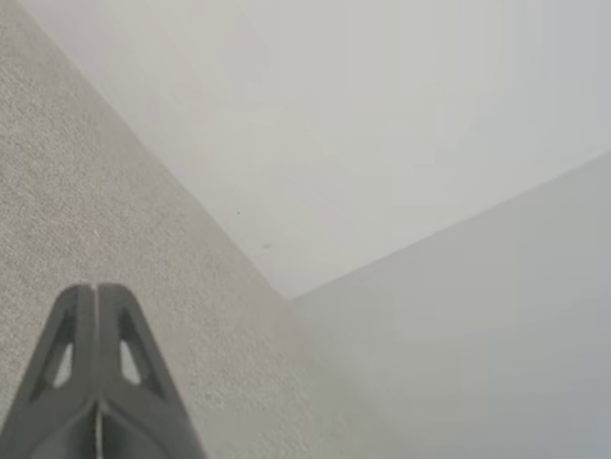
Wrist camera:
<question>At what distance from the camera does pixel (329, 144) appear?
A: 229.6 centimeters B: 131.3 centimeters C: 75.1 centimeters D: 42.9 centimeters</question>
<answer>C</answer>
<question>camera to pixel (401, 35) distance pls
A: 69.0 centimeters B: 149.9 centimeters C: 31.7 centimeters</question>
<answer>A</answer>
<question>how far is it pixel (424, 26) to pixel (329, 144)
A: 3.7 centimeters B: 7.4 centimeters C: 30.8 centimeters D: 15.1 centimeters</question>
<answer>D</answer>
<question>Depth estimate for pixel (374, 104), please.
A: 19.5 centimeters B: 47.1 centimeters C: 30.3 centimeters D: 73.2 centimeters</question>
<answer>D</answer>
<question>If you measured from the camera, how much farther would pixel (473, 335) be than pixel (424, 26)?
A: 33.5 centimeters B: 14.8 centimeters C: 22.3 centimeters</question>
<answer>A</answer>
<question>Camera distance of pixel (418, 185)?
A: 182.7 centimeters B: 121.9 centimeters C: 81.4 centimeters</question>
<answer>C</answer>
<question>In the actual world, pixel (473, 335) is how far from pixel (401, 35)?
A: 50.5 centimeters B: 96.3 centimeters</question>
<answer>A</answer>
<question>Pixel (346, 416) — depth?
A: 452.1 centimeters B: 109.1 centimeters C: 53.6 centimeters D: 222.1 centimeters</question>
<answer>C</answer>
